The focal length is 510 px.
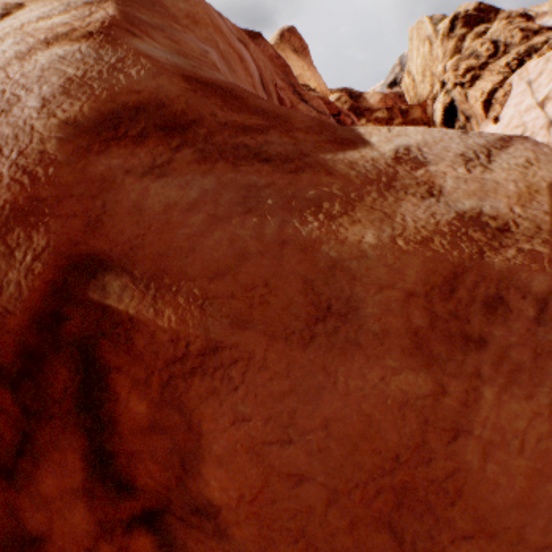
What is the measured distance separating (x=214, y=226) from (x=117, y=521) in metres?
1.91

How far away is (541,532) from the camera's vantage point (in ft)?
9.40

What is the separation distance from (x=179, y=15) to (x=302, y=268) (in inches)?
181

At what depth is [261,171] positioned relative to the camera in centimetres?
347

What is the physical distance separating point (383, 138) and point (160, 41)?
7.76 ft

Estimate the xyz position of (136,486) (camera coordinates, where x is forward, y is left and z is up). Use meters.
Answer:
(3.00, 0.85, -1.27)

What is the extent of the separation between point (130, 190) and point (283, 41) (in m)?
62.8

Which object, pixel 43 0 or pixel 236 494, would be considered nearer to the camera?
pixel 236 494

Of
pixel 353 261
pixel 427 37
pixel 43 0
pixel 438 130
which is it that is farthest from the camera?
pixel 427 37

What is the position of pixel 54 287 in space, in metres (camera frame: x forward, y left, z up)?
(2.98, 1.38, -0.07)

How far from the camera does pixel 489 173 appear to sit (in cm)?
380

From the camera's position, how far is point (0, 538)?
10.3 feet

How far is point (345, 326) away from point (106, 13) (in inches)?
147

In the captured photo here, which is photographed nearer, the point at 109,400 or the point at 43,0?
the point at 109,400

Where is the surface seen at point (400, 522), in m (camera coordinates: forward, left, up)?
(2.91, -0.65, -1.33)

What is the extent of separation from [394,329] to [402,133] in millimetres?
2011

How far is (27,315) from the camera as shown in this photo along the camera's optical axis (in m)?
3.01

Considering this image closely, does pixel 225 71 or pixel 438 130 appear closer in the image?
pixel 438 130

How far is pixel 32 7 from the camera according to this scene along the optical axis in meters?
5.09

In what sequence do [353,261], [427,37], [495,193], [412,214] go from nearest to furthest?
[353,261], [412,214], [495,193], [427,37]

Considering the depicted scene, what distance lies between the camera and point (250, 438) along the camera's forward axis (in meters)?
2.92

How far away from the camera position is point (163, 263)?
3042 mm

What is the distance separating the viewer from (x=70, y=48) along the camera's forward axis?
4011 millimetres
